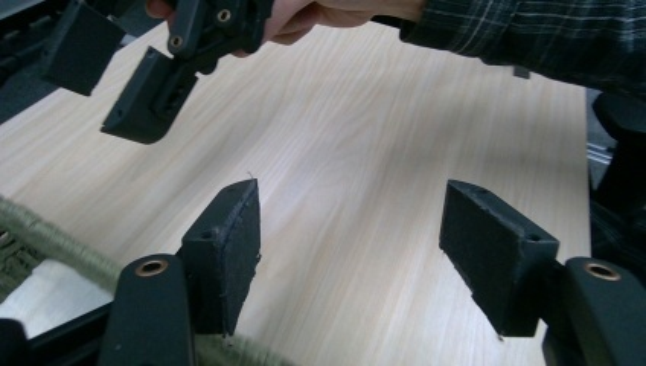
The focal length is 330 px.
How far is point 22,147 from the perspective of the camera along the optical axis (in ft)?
1.124

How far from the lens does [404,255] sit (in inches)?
11.44

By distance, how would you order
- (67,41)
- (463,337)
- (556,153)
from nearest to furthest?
1. (67,41)
2. (463,337)
3. (556,153)

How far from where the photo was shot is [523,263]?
0.230ft

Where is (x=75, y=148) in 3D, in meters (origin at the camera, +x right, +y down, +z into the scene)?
(-0.261, -0.036, 0.345)

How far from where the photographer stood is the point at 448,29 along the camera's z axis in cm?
20.1

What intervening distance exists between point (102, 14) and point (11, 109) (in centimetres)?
162.3

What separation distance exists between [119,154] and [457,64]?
0.443 m

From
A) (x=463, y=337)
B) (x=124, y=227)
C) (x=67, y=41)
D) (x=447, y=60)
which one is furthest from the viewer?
(x=447, y=60)

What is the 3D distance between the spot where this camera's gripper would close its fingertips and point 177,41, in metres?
0.098

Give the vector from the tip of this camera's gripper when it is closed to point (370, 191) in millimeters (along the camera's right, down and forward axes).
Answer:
(38, 1, 216)

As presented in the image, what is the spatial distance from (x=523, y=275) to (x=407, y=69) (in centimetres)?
43.0

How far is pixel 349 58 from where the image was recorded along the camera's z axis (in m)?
0.464

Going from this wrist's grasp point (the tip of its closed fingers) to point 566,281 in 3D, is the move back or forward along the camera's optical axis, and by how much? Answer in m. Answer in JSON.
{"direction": "back", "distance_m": 0.049}

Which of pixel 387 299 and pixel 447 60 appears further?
pixel 447 60

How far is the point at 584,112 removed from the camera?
41.7 centimetres

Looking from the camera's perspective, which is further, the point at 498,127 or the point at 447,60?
the point at 447,60

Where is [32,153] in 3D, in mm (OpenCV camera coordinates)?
(-300, -31, 339)

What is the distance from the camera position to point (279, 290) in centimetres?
26.8

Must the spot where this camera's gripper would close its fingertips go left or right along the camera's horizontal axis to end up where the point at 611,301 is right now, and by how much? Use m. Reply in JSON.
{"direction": "right", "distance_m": 0.040}

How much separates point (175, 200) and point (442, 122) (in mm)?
307

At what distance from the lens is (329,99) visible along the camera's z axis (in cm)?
41.0

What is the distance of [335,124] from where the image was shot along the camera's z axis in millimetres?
384

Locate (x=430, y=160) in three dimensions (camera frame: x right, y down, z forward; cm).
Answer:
(11.6, -2.4, 35.7)

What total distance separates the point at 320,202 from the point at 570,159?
288mm

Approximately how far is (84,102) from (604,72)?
500 millimetres

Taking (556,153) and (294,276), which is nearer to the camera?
(294,276)
